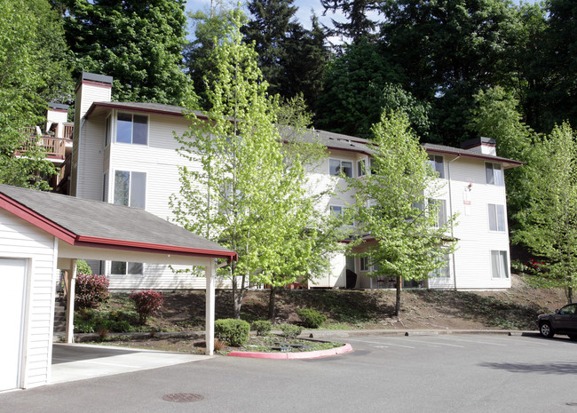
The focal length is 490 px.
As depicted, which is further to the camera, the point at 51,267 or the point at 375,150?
the point at 375,150

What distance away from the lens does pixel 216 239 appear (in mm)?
17906

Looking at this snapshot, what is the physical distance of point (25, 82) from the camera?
23781 millimetres

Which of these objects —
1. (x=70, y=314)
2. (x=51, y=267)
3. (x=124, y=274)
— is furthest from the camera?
(x=124, y=274)

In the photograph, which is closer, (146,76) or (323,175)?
(323,175)

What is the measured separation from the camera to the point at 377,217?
2584 centimetres

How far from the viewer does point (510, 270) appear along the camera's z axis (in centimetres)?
3822

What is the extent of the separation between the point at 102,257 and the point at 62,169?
28.1m

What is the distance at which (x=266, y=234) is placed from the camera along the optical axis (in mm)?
16547

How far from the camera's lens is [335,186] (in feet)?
102

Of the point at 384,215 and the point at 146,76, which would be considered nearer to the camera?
the point at 384,215

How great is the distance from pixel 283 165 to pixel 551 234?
64.1 ft

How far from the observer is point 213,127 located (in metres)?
17.7

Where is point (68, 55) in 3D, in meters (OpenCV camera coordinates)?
(-18.47, -12.68, 40.81)

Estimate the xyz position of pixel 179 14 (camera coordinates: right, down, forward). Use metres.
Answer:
(-10.29, -18.14, 45.94)

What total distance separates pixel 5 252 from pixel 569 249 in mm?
29764

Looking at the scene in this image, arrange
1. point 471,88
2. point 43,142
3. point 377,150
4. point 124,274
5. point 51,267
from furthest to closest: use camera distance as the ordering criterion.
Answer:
point 471,88 → point 43,142 → point 377,150 → point 124,274 → point 51,267

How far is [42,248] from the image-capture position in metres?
9.11

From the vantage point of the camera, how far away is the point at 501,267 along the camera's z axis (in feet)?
114

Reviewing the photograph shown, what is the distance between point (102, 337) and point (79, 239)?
746 centimetres

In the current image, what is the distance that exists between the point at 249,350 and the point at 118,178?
14.1 metres

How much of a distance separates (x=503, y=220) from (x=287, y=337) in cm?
2480

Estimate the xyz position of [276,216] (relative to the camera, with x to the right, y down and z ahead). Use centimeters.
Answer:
(-42, 34, 1692)
